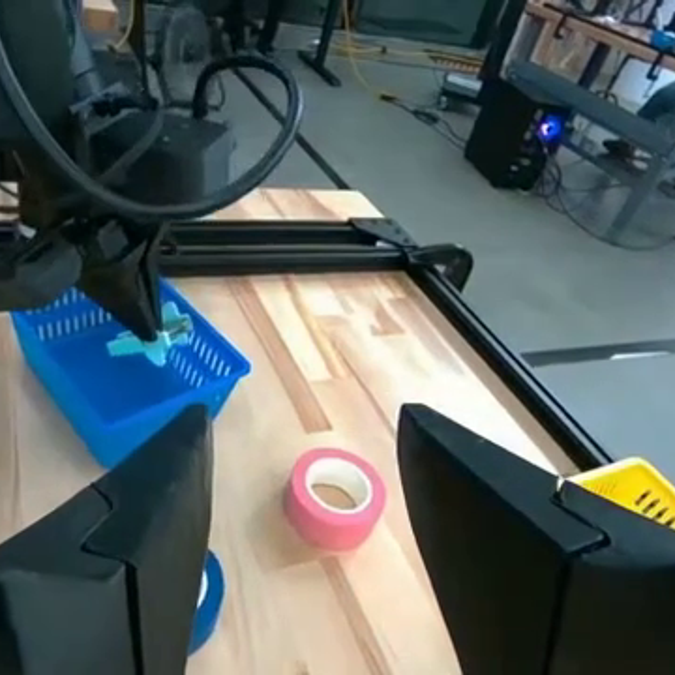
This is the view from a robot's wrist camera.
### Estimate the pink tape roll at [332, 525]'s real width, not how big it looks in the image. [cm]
Roughly 5.7 cm.

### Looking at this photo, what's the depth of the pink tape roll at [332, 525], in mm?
Roughly 363 mm.

